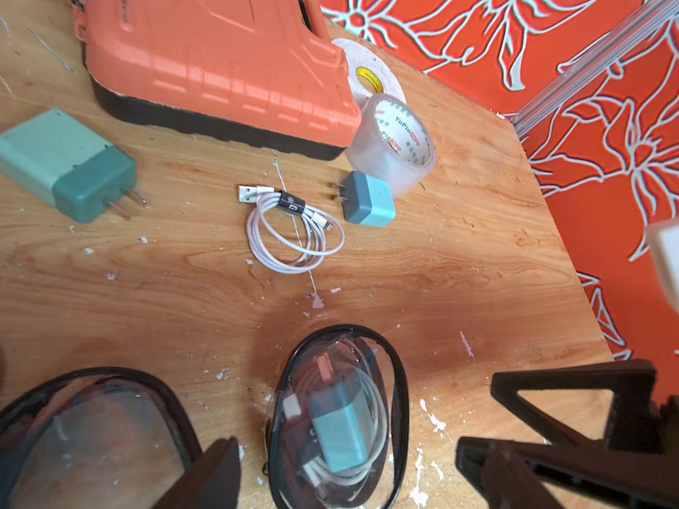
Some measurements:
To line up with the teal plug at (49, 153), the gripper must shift left.
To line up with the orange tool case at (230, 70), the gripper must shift left.
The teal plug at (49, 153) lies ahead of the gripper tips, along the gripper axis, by 11.0 cm.
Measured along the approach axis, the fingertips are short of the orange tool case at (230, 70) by 18.4 cm.
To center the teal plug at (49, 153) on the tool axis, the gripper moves 16.2 cm to the left and 6.7 cm up.
